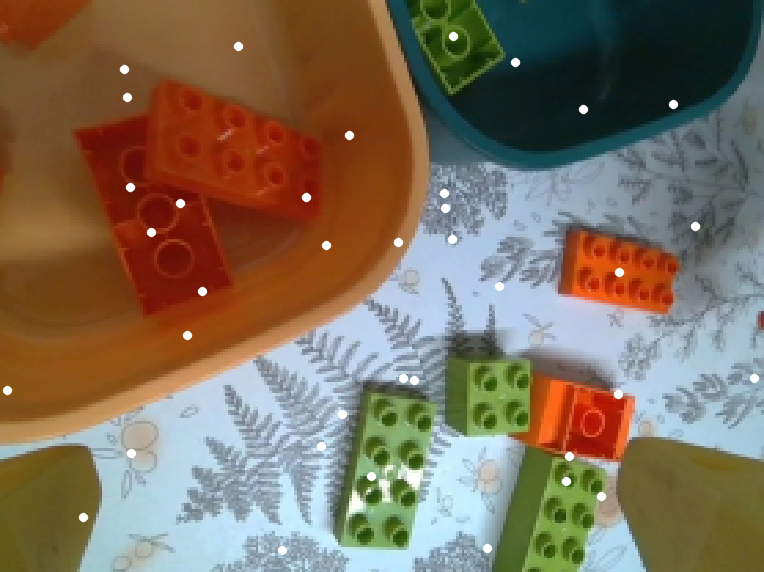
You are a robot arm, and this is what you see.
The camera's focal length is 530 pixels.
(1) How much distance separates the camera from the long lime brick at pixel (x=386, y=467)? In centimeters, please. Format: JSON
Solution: {"result_cm": 22.0}
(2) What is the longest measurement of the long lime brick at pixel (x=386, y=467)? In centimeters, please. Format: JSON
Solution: {"result_cm": 6.4}
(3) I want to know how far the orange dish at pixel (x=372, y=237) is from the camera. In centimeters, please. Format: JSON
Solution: {"result_cm": 16.9}
